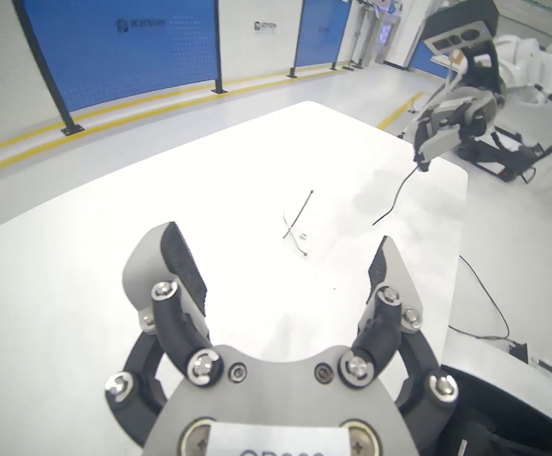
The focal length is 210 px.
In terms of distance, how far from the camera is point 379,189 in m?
0.463

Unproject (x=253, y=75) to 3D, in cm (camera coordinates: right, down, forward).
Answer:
(-31.1, -182.2, 239.5)

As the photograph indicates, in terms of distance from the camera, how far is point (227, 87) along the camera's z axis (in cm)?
219.6

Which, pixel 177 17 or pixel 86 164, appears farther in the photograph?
pixel 177 17

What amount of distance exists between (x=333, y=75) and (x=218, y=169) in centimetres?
372.2

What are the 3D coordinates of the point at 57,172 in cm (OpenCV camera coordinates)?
(-130.9, -33.0, 112.5)

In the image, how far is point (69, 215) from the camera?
0.309 m

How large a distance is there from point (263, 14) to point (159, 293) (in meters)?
3.011

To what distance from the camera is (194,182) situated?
15.67 inches

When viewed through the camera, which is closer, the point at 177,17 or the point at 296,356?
the point at 296,356

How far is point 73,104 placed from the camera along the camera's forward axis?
129.2 centimetres

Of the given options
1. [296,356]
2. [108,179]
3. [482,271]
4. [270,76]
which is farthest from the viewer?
[270,76]

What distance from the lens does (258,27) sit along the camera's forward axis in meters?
2.084

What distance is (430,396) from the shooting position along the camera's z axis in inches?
2.38

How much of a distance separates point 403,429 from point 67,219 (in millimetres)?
450

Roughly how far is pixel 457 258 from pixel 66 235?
0.644 metres

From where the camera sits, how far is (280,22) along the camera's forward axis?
2.241m

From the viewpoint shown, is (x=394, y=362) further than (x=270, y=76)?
No

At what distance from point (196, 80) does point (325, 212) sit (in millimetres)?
2210

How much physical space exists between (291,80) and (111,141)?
2.348m

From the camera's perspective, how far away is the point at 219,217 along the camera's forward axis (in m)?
0.348

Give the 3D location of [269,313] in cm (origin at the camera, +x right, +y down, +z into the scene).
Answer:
(-1.2, 10.7, 25.8)

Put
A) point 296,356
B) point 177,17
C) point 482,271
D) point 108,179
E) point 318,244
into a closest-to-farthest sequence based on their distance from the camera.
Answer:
point 296,356, point 318,244, point 108,179, point 482,271, point 177,17
